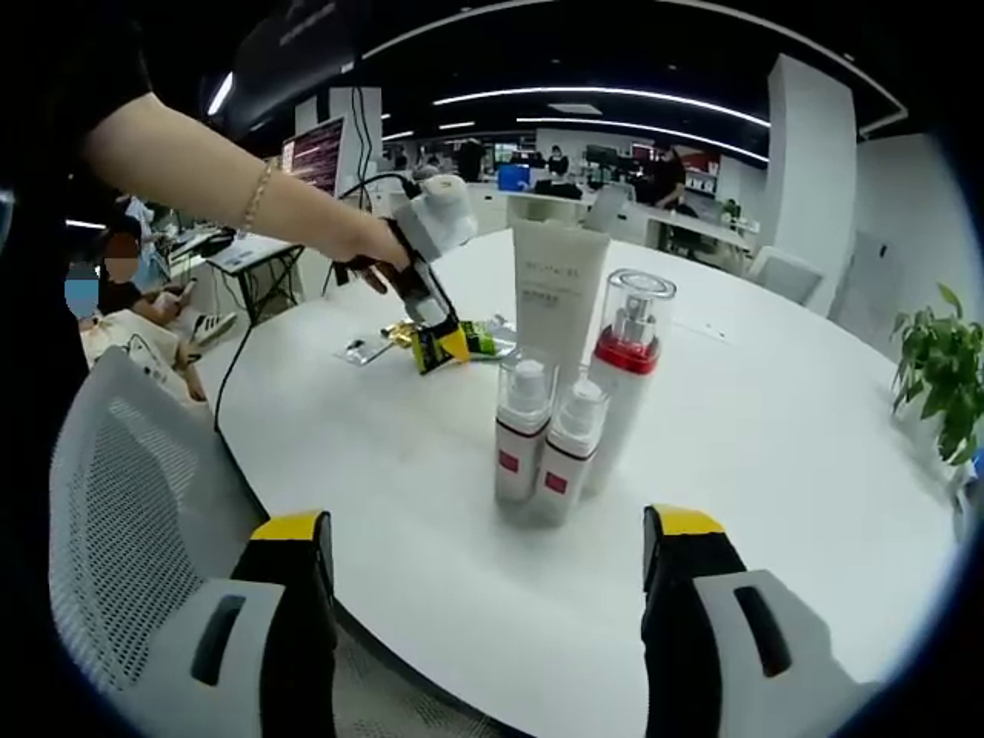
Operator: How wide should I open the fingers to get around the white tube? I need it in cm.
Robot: About 5.0 cm across.
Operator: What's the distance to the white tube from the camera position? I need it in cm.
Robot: Around 18.1 cm.
